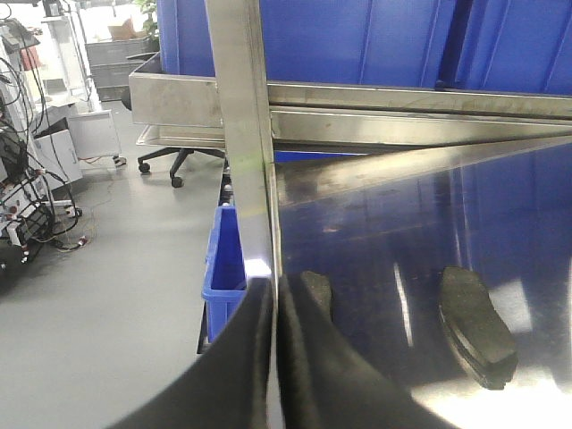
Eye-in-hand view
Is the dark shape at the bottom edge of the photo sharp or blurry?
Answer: Blurry and out of focus
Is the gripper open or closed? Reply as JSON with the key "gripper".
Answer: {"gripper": "open"}
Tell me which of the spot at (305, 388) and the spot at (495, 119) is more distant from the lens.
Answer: Of the spot at (305, 388) and the spot at (495, 119), the one farther from the camera is the spot at (495, 119).
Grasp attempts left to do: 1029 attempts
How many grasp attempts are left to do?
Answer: There are 1029 grasp attempts left to do.
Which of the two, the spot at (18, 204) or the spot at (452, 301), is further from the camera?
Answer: In this photo, of the spot at (18, 204) and the spot at (452, 301), the more distant one is the spot at (18, 204).
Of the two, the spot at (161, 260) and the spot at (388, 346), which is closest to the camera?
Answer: Comparing the spot at (161, 260) with the spot at (388, 346), the nearer to the camera is the spot at (388, 346).
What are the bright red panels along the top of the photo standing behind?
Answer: The panels are blue, not red; they're behind metal rails.
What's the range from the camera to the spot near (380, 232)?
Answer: The z-distance from the camera to the spot near (380, 232) is 429 millimetres.
